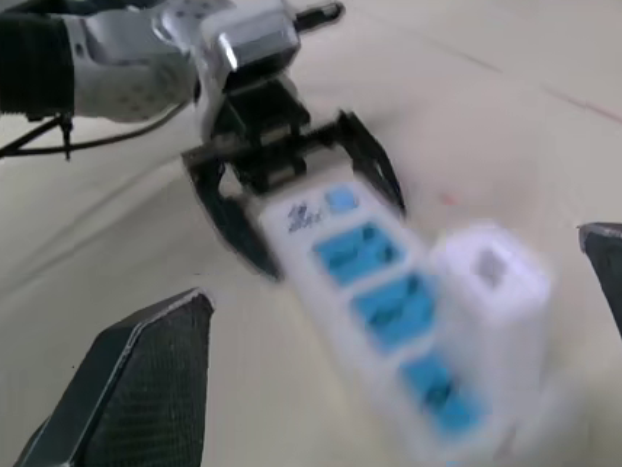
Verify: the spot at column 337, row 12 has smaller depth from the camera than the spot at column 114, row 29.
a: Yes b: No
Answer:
a: Yes
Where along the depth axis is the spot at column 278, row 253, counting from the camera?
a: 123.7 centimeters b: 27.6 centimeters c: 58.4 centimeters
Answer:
b: 27.6 centimeters
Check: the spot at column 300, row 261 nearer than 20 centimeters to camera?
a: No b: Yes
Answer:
a: No
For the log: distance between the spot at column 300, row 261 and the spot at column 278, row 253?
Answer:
2.4 centimeters
